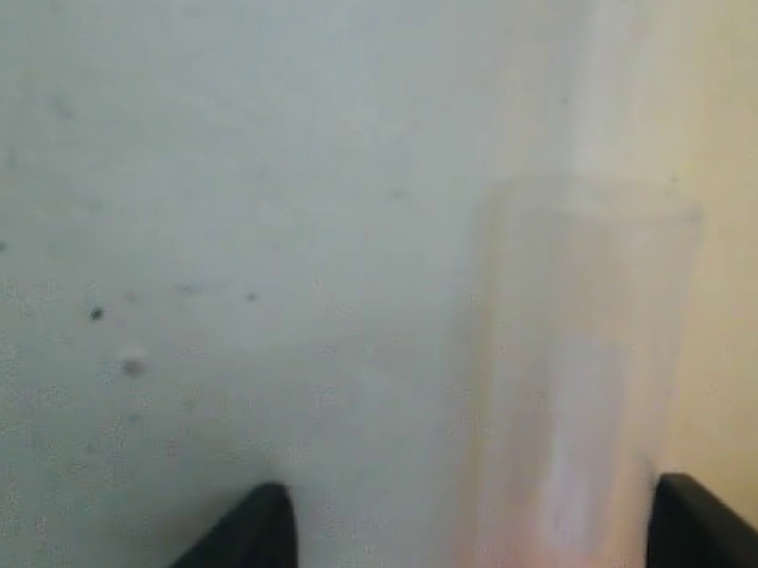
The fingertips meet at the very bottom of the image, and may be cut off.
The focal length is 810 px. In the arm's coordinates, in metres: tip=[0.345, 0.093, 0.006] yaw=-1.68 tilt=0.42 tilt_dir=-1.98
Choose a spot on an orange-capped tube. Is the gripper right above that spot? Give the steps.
Orange-capped tube: pixel (592, 260)
Going straight down, the gripper lands at: (441, 505)
Offset right in the picture ≈ 0.020 m
Offset up in the picture ≈ 0.040 m
Picture right, in the arm's axes = (cos(yaw), sin(yaw)) = (cos(-1.68), sin(-1.68)) = (-0.109, -0.994)
Picture up, in the arm's axes = (-sin(yaw), cos(yaw)) = (0.994, -0.109)
Move = offset right × picture right + offset up × picture up = 0.020 × (-0.109, -0.994) + 0.040 × (0.994, -0.109) = (0.038, -0.024) m
Goal = tip + move = (0.345, 0.093) + (0.038, -0.024) = (0.383, 0.069) m
Distance to move = √(0.038² + (-0.024)²) = 0.045 m
Lined up (within 0.02 m)? 0.045 ≥ 0.02, so no
